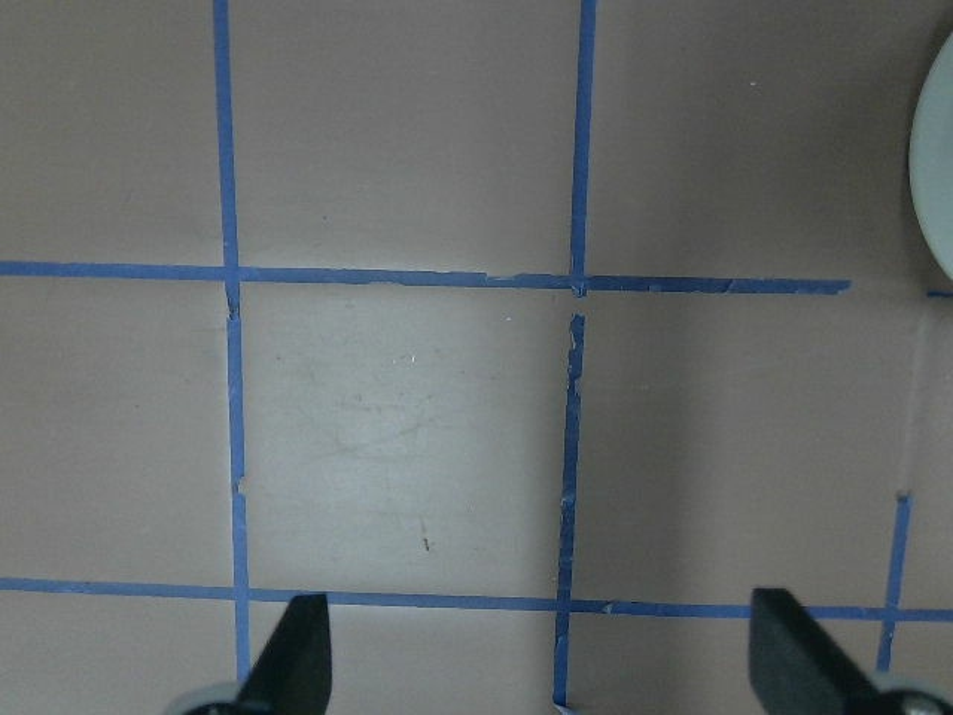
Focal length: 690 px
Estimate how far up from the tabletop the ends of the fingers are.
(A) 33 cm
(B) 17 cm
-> (A)
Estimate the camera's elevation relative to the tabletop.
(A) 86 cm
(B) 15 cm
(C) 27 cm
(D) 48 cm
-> (D)
